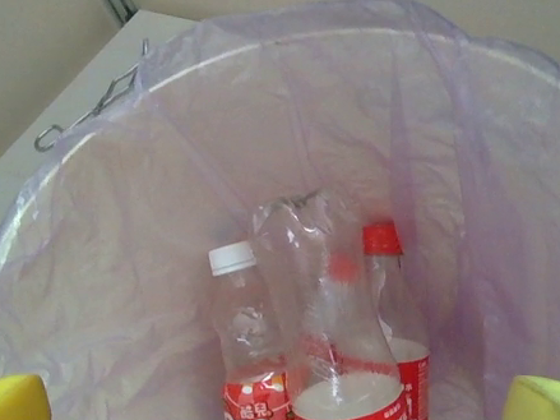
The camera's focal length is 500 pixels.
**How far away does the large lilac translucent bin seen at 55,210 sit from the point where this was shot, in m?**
Approx. 0.219 metres.

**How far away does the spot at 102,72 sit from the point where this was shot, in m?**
Approx. 0.779 metres.

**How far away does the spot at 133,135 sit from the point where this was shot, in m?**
Approx. 0.237 metres.

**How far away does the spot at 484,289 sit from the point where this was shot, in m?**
Approx. 0.305 metres.

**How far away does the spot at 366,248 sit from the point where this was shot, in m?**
Approx. 0.339 metres.

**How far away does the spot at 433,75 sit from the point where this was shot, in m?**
Approx. 0.231 metres.

